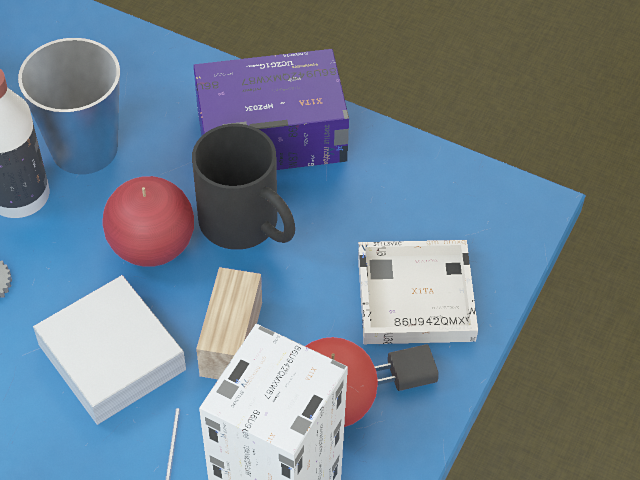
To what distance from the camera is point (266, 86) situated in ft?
3.965

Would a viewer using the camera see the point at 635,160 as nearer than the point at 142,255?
No

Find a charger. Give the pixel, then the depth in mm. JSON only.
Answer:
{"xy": [410, 368], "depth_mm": 1086}

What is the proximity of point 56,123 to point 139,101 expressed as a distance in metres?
0.144

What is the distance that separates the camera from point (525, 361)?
1815 mm

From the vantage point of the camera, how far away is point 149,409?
1.081 meters

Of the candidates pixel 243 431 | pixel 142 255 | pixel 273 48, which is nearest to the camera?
pixel 243 431

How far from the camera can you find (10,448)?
1.058 meters

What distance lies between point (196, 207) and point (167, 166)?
57 millimetres

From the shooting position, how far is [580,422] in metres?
1.760

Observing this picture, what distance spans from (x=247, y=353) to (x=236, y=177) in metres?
0.350

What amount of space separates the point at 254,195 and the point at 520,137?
1.013 meters

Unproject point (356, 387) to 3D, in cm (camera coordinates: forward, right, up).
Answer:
(102.8, 2.9, -11.6)

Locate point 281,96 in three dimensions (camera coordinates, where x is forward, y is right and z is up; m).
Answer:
(1.202, -0.035, 0.132)

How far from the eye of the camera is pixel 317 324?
113.2 cm

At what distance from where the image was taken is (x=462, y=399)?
1.090 m

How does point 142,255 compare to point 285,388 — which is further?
point 142,255

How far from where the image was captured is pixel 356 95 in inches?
82.75

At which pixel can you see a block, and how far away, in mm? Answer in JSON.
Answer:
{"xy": [228, 319], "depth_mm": 1081}
